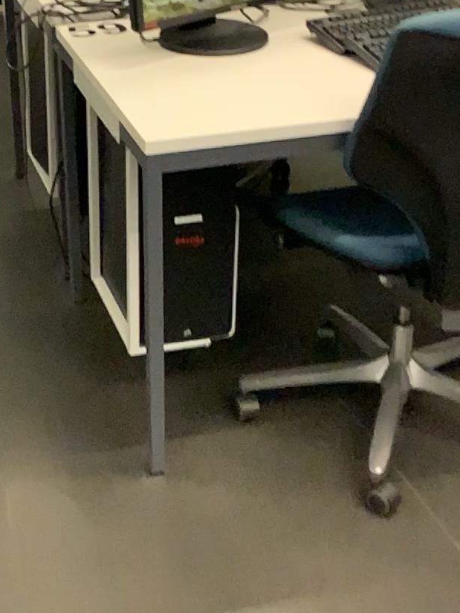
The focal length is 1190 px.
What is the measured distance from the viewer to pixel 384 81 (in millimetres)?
2075

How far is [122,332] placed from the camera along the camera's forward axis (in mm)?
2721

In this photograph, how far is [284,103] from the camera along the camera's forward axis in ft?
7.37

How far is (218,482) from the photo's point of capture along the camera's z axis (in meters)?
2.42

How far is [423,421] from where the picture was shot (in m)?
2.64

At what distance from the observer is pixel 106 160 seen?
2.59m

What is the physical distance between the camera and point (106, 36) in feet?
8.70

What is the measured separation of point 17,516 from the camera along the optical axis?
2.31 metres

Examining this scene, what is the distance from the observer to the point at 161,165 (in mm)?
2104

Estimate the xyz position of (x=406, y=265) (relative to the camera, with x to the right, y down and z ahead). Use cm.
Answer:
(34, -8, 233)

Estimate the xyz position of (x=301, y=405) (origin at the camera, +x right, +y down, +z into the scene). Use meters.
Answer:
(0.16, 0.22, 2.69)
